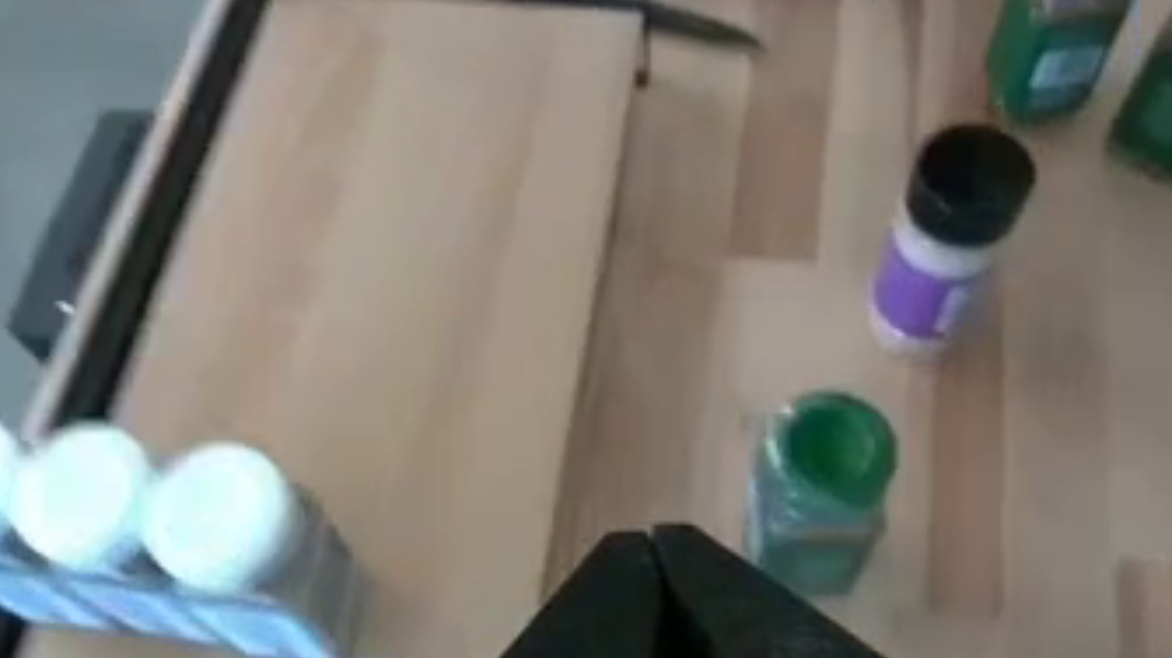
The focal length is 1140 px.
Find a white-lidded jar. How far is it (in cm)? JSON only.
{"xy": [239, 540], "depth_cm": 33.8}
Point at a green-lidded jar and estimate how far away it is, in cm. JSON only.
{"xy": [1065, 5], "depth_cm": 49.9}
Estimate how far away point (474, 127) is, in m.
0.545
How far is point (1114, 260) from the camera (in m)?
0.528
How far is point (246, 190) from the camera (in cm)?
53.9
